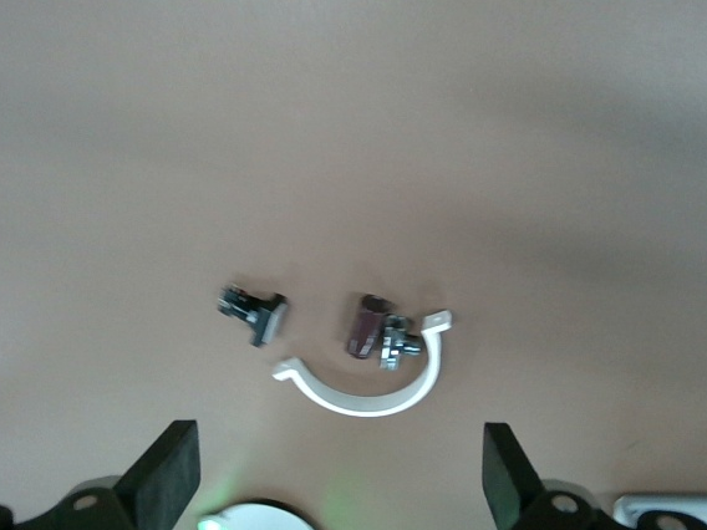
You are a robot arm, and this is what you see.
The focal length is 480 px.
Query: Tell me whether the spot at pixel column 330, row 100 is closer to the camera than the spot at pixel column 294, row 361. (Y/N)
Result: Y.
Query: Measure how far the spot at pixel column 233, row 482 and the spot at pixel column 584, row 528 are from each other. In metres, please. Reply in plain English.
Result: 0.630 m or so.
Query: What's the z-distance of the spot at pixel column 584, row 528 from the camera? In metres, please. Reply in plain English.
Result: About 0.095 m.
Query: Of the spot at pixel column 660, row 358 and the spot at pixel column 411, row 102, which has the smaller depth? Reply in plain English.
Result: Closer: the spot at pixel column 411, row 102
